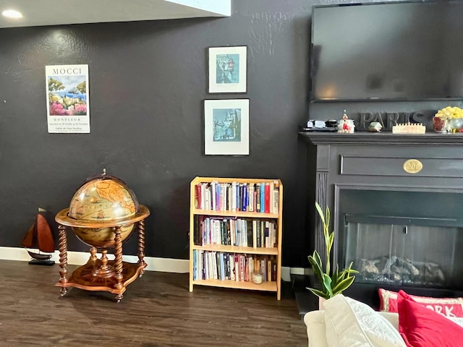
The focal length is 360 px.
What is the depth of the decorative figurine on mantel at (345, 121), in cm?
258.2
